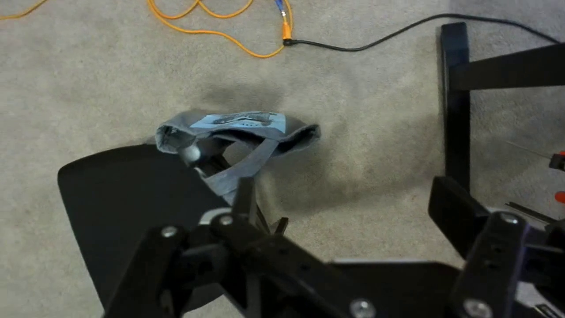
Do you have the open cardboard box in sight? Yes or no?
No.

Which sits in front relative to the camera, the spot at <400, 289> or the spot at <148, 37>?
The spot at <400, 289>.

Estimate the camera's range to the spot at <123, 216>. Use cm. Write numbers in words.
Eighty centimetres.

